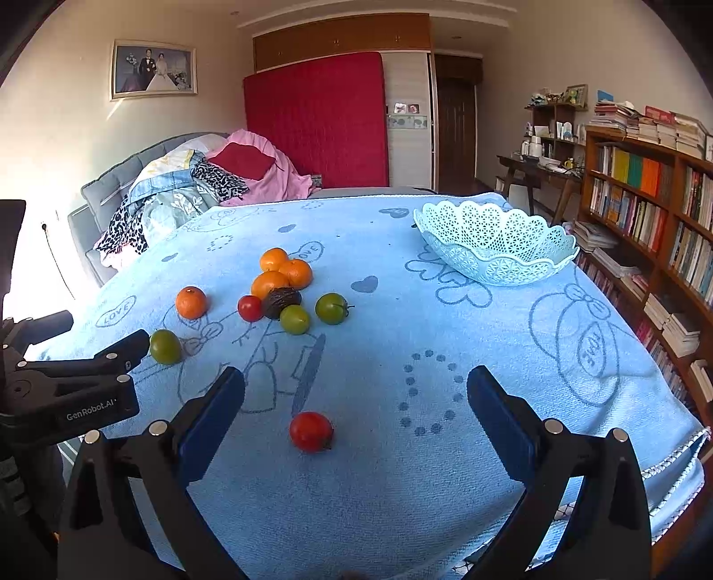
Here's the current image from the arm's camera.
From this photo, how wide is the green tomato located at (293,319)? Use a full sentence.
The width across the green tomato located at (293,319) works out to 2.7 cm.
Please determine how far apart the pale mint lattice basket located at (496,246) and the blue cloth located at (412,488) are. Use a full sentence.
Measured in 3D, the distance from the pale mint lattice basket located at (496,246) to the blue cloth located at (412,488) is 35.1 cm.
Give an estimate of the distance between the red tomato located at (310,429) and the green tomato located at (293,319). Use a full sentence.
The straight-line distance between the red tomato located at (310,429) and the green tomato located at (293,319) is 11.2 cm.
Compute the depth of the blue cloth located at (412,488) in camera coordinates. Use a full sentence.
The distance from the camera to the blue cloth located at (412,488) is 12.7 cm.
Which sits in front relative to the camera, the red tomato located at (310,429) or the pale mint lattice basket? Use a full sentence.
Between the red tomato located at (310,429) and the pale mint lattice basket, the one more in the foreground is the red tomato.
